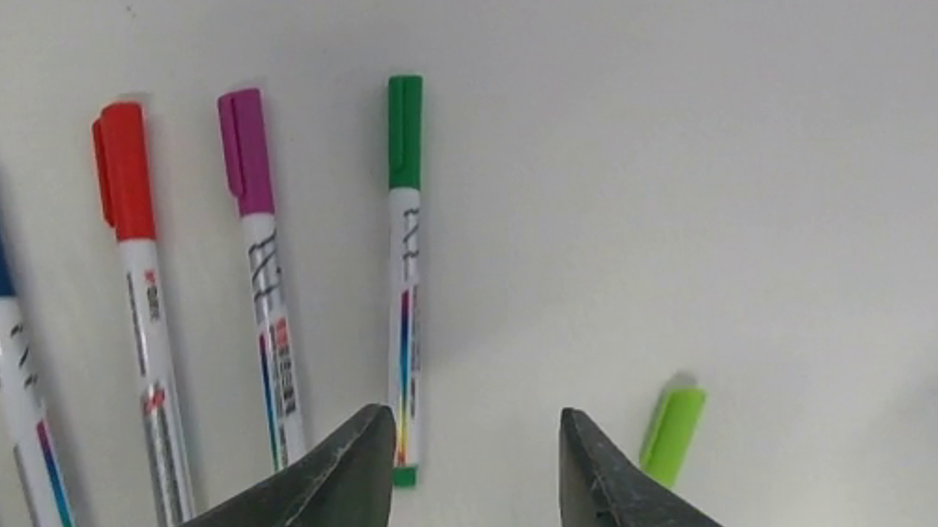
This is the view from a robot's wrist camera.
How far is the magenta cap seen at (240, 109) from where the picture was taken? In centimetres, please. 22.8 cm
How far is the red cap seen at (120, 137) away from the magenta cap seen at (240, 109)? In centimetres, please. 3.6 cm
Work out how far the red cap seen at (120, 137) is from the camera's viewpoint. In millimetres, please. 215 mm
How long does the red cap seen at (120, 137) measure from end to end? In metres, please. 0.040 m
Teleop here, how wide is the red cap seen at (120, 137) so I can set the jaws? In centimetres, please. 1.3 cm
